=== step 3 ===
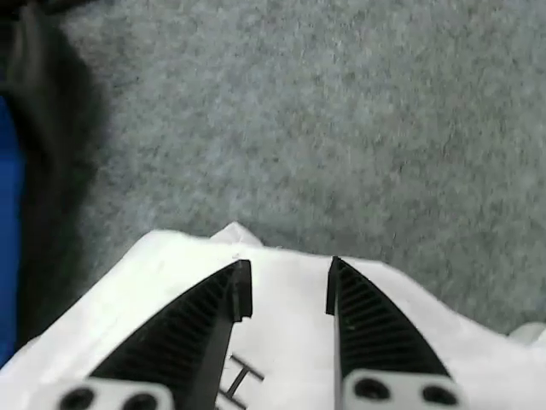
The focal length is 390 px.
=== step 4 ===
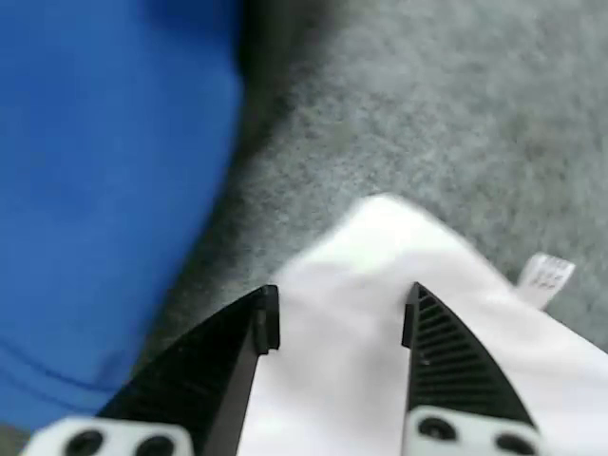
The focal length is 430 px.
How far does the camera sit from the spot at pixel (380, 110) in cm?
12.7 cm
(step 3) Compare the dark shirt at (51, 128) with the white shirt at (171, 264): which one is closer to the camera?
the dark shirt
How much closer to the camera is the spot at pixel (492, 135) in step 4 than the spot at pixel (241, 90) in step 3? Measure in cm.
5.7 cm
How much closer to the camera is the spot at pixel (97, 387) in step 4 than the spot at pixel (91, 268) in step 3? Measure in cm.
9.0 cm
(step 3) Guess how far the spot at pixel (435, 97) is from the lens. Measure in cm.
20.2 cm
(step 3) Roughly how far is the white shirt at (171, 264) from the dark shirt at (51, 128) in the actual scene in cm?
7.8 cm
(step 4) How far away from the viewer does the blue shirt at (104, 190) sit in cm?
7.3 cm
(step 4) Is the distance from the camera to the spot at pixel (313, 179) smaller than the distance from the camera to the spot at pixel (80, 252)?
no
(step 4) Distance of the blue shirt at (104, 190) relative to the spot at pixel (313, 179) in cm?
6.8 cm
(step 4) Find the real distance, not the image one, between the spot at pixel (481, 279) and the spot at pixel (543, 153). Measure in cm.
4.4 cm
